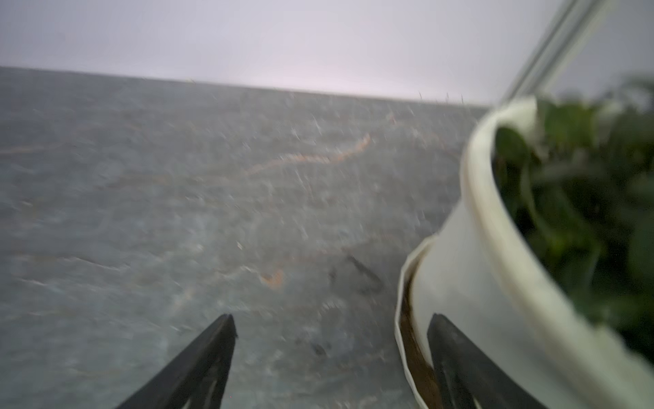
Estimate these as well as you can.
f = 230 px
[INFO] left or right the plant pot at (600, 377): Right.
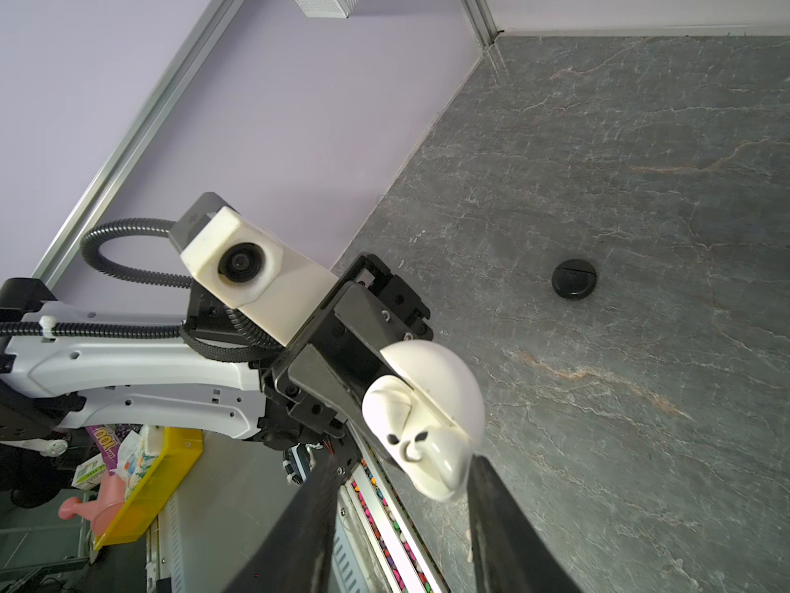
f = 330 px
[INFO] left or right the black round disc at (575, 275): Right.
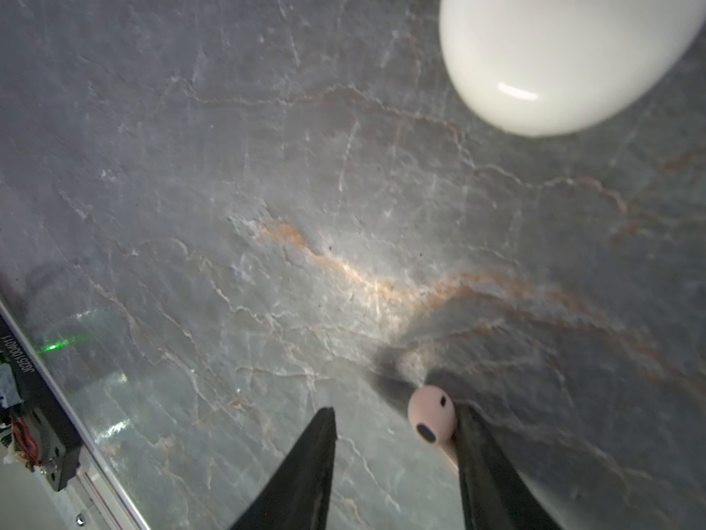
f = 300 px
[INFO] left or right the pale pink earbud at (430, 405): Right.
